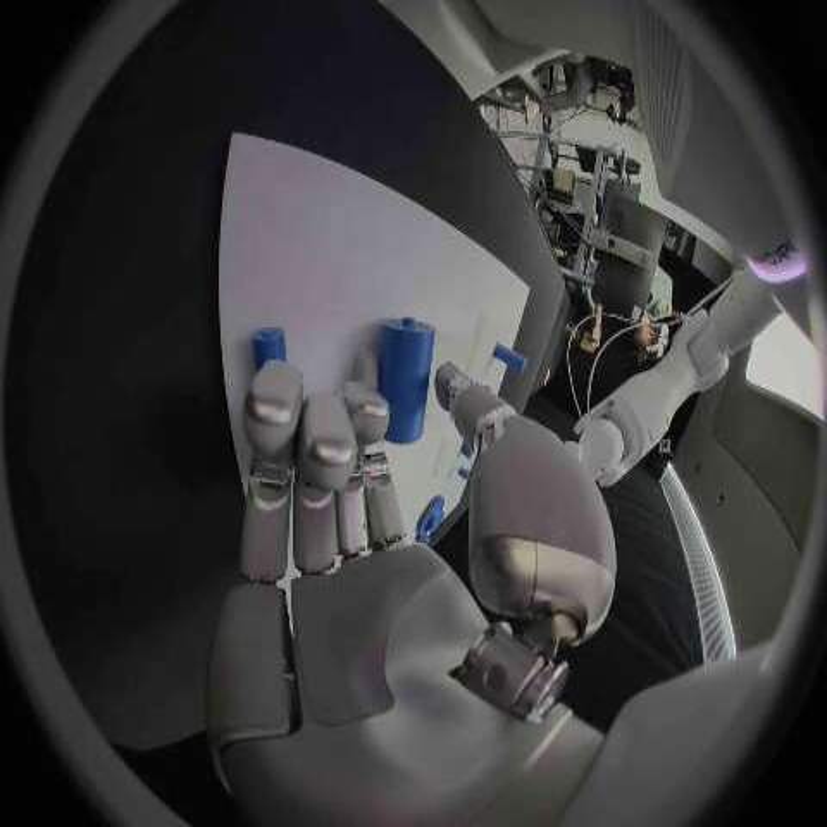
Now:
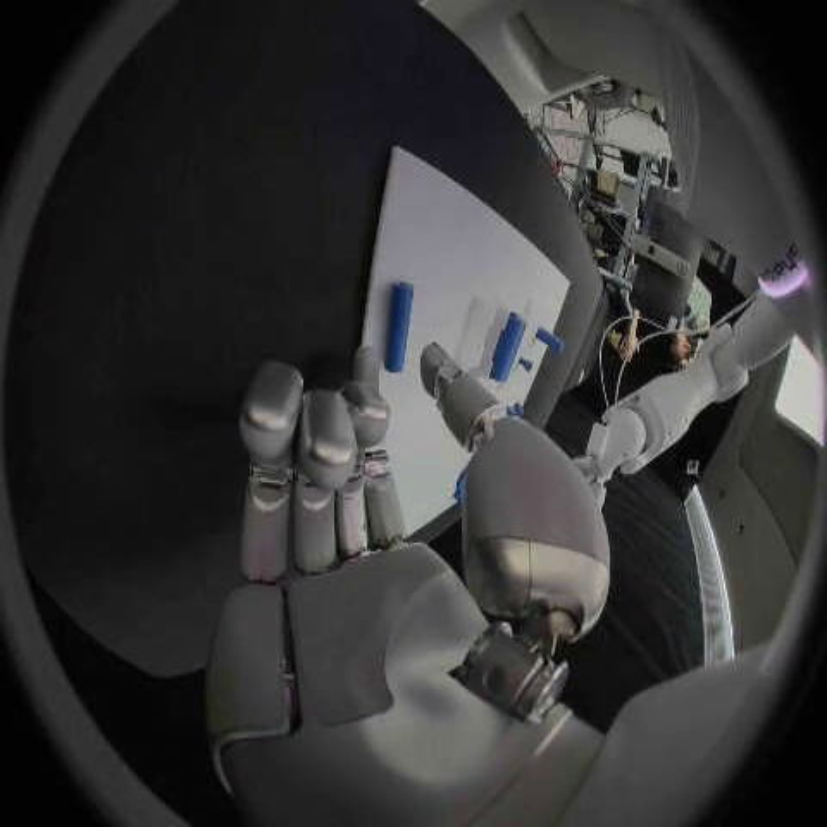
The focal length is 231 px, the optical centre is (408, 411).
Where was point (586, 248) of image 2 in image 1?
[547, 250]
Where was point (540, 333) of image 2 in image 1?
[498, 351]
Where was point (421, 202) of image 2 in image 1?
[295, 210]
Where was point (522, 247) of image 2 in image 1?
[468, 253]
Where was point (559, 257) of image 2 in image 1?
[518, 263]
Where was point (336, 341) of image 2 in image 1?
[205, 430]
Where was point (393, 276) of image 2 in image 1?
[263, 328]
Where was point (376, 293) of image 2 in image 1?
[241, 359]
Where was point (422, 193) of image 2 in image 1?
[297, 197]
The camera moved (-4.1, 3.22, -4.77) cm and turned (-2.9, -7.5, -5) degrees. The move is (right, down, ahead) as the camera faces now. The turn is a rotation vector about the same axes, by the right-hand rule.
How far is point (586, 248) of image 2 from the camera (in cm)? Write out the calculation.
In image 1: (547, 250)
Lens distortion: too large to triangulate
Estimated depth ≈ 33.6 cm
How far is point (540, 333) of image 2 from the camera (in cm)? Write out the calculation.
In image 1: (498, 351)
Lens distortion: too large to triangulate
Estimated depth ≈ 30.3 cm
